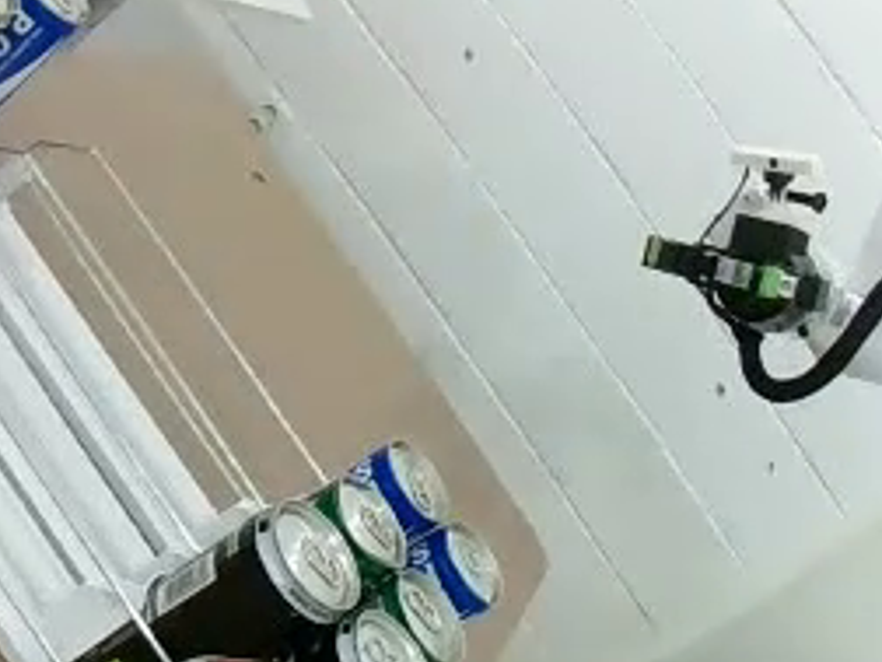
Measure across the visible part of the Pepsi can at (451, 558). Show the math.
True size ~ 5.1 cm
Edge pixels: (426, 534), (493, 600)
Apparent size = sqrt((493 - 426)**2 + (600 - 534)**2) = 94 px
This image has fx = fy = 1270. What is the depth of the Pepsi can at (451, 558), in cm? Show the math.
Depth = focal length * true size / apparent size = 1270 * 5.1 / 94 = 68.9 cm
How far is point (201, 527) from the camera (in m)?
0.731
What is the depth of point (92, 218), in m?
0.842
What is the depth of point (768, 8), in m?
1.791
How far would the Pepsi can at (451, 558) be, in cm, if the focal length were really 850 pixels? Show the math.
Depth = focal length * true size / apparent size = 850 * 5.1 / 94 = 46.1 cm
